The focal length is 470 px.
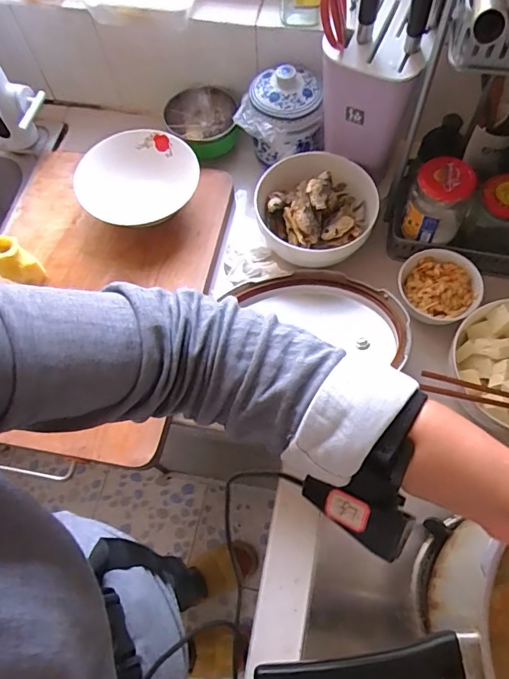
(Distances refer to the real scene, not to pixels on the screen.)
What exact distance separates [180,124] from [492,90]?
1.547ft

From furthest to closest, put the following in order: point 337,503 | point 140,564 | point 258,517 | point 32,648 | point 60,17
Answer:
point 258,517 > point 60,17 > point 140,564 > point 337,503 > point 32,648

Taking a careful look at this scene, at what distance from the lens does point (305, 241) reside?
0.655m

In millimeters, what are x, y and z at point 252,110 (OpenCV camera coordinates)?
(-1, -339, 722)

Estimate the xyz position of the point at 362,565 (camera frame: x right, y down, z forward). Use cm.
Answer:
(17.0, 35.4, 70.7)

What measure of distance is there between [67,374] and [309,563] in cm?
40.8

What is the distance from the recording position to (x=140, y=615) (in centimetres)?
40.6

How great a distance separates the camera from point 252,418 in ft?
0.937

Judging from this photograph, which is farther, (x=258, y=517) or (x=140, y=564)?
(x=258, y=517)

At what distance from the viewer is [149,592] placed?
441 mm

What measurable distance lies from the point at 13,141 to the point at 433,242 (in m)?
0.710

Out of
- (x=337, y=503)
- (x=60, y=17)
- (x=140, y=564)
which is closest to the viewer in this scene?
(x=337, y=503)

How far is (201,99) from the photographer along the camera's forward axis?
2.664 ft

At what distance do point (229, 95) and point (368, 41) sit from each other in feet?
1.075

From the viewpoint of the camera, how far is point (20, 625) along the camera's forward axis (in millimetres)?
218

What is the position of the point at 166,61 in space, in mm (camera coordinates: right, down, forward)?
(-134, -429, 763)

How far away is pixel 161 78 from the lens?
0.795 metres

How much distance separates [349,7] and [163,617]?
69.2cm

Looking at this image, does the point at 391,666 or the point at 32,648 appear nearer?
the point at 32,648

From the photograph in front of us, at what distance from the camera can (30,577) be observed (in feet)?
0.778

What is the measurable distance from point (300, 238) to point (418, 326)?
0.202 m

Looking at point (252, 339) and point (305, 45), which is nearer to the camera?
point (252, 339)

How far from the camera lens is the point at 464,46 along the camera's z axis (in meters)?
0.427
